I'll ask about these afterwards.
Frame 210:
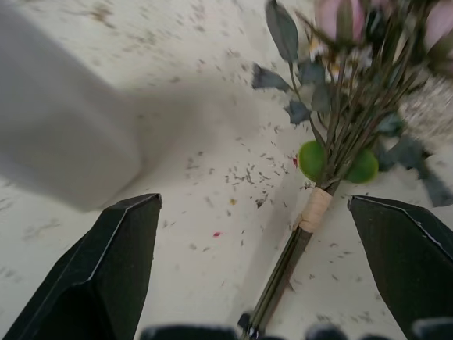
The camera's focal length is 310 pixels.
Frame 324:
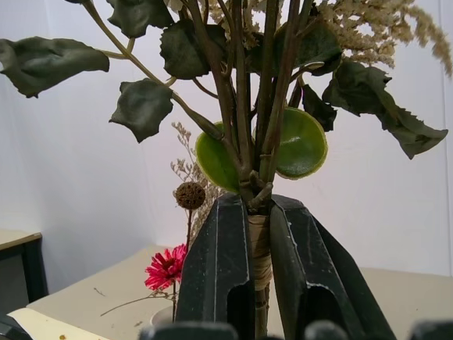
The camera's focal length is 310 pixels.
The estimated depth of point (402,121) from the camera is 11 centimeters.
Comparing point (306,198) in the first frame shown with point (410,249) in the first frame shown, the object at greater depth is point (306,198) in the first frame shown.
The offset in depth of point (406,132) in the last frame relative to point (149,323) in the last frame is -43 centimeters.
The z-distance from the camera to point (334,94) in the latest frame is 12 centimeters.
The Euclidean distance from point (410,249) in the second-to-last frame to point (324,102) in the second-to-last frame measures 13 centimeters.
